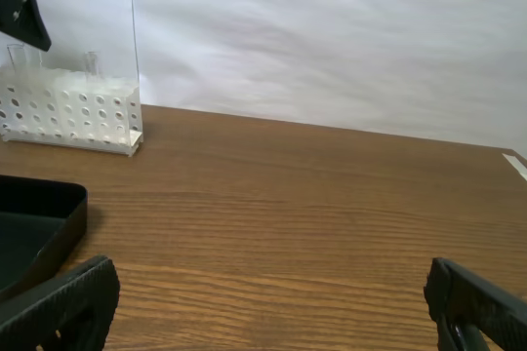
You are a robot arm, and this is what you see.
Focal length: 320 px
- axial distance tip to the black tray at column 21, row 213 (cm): 19
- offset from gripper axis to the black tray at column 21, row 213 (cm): left by 26 / down by 11
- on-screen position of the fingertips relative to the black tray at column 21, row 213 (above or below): below
